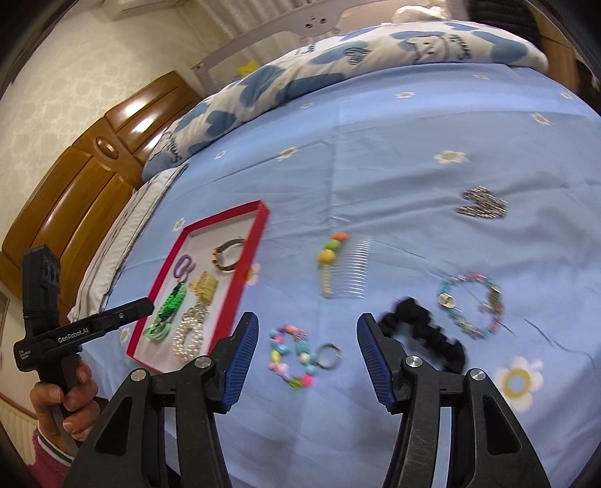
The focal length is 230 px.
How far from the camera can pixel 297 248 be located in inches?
11.66

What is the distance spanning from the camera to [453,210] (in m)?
0.227

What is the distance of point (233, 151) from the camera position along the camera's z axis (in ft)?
2.117

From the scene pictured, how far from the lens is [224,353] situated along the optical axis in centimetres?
8.3

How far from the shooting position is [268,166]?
1.561 feet

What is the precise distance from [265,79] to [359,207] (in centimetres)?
79.1

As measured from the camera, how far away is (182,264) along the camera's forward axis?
387 mm

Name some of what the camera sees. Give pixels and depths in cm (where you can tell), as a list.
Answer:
- red-rimmed box [244,277]: 29.4 cm
- coloured bead bracelet [293,355]
- black scrunchie [420,333]: 15.6 cm
- pastel bead bracelet [471,304]
- wooden headboard [75,180]

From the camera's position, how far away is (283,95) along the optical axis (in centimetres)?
71.3

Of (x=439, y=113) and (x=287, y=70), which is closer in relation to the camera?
(x=439, y=113)

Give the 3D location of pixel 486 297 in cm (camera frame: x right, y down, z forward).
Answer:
(16.1, 3.5, 15.8)

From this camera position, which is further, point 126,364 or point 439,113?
point 439,113

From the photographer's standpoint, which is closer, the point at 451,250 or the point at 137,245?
the point at 451,250

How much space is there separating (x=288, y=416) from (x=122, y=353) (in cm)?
38.6

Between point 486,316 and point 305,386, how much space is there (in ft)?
0.561

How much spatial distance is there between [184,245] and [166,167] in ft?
2.369

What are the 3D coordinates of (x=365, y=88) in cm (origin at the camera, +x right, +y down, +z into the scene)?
(18.3, -52.0, 55.0)

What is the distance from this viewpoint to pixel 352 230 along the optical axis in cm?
27.3
